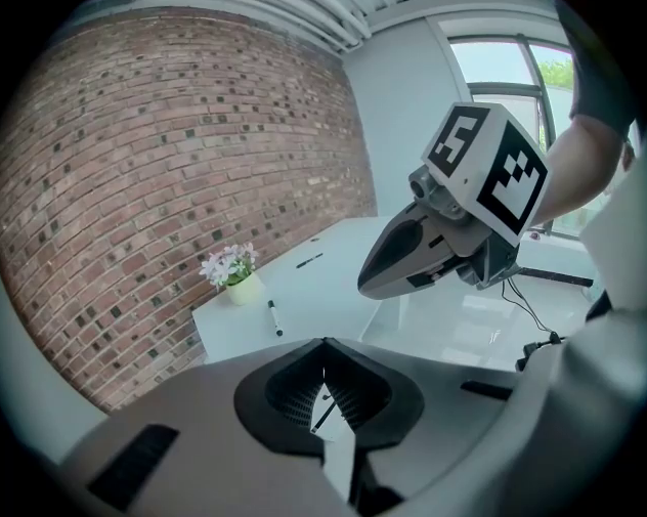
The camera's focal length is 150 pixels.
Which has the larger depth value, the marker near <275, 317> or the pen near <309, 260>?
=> It's the pen.
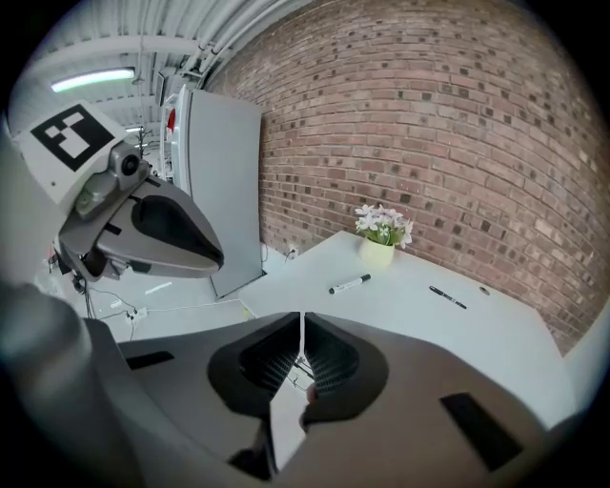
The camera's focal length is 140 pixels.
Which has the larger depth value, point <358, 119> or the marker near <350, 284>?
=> It's point <358, 119>.
